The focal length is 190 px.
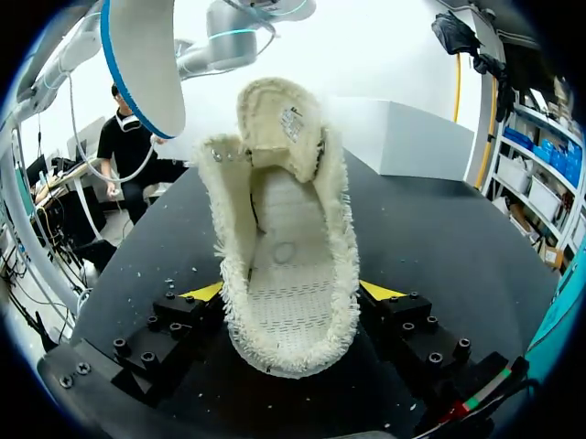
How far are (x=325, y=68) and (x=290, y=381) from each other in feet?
5.237

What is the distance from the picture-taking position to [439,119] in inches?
10.58

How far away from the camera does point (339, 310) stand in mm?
77

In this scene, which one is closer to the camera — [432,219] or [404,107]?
[432,219]

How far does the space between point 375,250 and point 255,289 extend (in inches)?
4.57

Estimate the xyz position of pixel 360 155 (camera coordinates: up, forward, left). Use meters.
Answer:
(0.136, 0.398, -0.146)

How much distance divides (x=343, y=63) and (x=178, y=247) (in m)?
1.576

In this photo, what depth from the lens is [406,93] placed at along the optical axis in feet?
3.864

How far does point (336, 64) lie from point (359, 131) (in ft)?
3.914

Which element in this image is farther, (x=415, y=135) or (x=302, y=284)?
(x=415, y=135)

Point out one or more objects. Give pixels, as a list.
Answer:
- shoe (287, 265)

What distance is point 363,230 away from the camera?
0.193 metres

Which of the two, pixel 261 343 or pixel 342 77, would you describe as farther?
pixel 342 77

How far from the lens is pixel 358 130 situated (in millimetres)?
389

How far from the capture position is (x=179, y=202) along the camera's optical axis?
0.772 ft

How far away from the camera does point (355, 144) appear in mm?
414

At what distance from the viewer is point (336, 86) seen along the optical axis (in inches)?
46.91

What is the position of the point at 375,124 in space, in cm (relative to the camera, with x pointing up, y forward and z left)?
(17.5, 31.4, -15.4)
